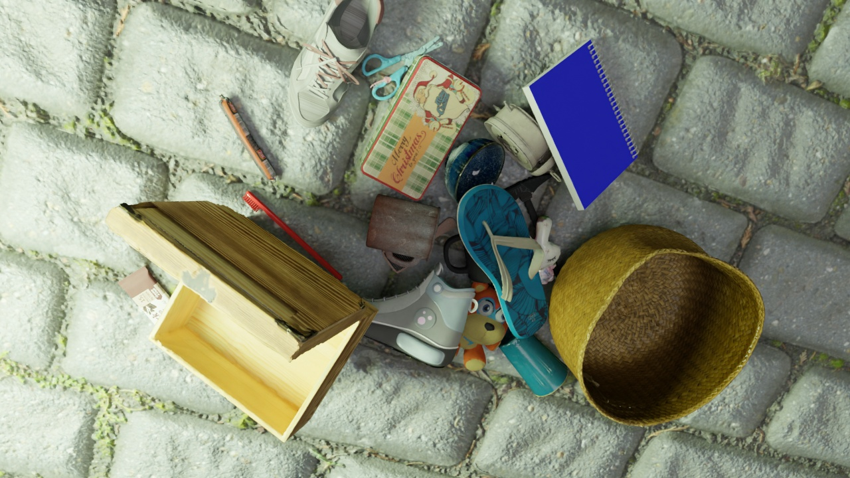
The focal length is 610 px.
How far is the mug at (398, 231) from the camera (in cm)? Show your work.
Edges: (409, 201), (394, 269)
True size parallel to the image plane ≈ 11.3 cm
Size in pixels = sqrt((409 - 394)^2 + (269 - 201)^2) = 70 px
Distance from the camera = focal length * true size / size in pixels = 610 * 11.3 / 70 = 98.5 cm
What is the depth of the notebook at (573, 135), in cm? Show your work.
Edges: (556, 63), (611, 183)
True size parallel to the image plane ≈ 20.5 cm
Size in pixels = sqrt((611 - 556)^2 + (183 - 63)^2) = 132 px
Distance from the camera = focal length * true size / size in pixels = 610 * 20.5 / 132 = 94.7 cm
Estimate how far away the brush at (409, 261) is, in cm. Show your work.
Edges: (388, 263), (456, 227)
True size parallel to the image plane ≈ 13.0 cm
Size in pixels = sqrt((456 - 388)^2 + (263 - 227)^2) = 77 px
Distance from the camera = focal length * true size / size in pixels = 610 * 13.0 / 77 = 103.0 cm
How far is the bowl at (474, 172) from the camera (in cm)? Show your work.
Edges: (444, 180), (504, 150)
True size parallel to the image plane ≈ 10.6 cm
Size in pixels = sqrt((504 - 444)^2 + (180 - 150)^2) = 67 px
Distance from the camera = focal length * true size / size in pixels = 610 * 10.6 / 67 = 96.5 cm
